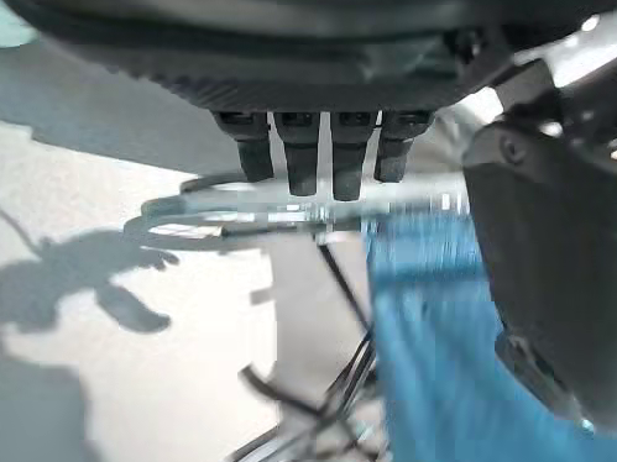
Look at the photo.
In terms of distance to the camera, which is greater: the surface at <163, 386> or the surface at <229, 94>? The surface at <163, 386>.
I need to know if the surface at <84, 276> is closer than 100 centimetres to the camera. Yes.
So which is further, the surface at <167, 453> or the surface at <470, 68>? The surface at <167, 453>.
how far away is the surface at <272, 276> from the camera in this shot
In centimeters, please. 67.0 centimetres.
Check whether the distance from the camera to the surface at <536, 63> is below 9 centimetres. Yes.
